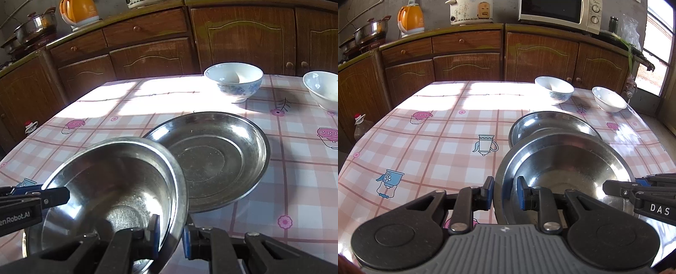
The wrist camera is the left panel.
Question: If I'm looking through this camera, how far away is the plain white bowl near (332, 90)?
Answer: approx. 16.0 in

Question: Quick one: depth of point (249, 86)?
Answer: approx. 15.6 in

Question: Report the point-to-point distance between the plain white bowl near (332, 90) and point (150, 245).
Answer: approx. 21.6 in

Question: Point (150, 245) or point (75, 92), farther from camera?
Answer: point (75, 92)

